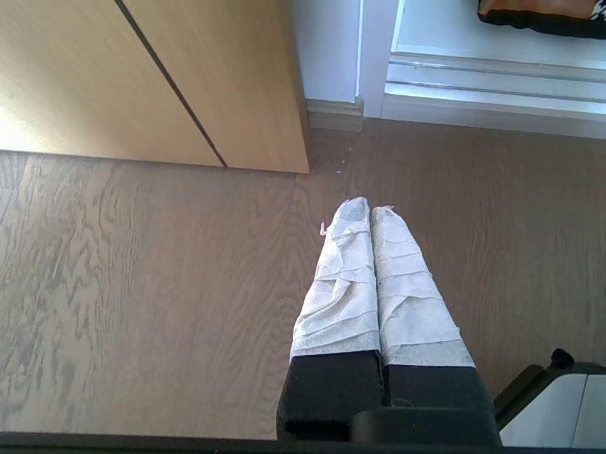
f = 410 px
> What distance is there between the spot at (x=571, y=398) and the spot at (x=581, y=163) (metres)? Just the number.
0.541
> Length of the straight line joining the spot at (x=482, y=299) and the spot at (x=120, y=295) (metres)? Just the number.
0.657
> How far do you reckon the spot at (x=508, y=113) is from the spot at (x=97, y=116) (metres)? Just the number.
0.720
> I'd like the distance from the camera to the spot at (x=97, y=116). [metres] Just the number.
0.659
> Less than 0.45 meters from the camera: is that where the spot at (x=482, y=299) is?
No.
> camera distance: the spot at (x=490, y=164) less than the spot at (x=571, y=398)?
No.
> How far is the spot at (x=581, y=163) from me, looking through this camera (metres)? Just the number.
0.779
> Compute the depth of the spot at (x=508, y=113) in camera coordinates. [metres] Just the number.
0.765
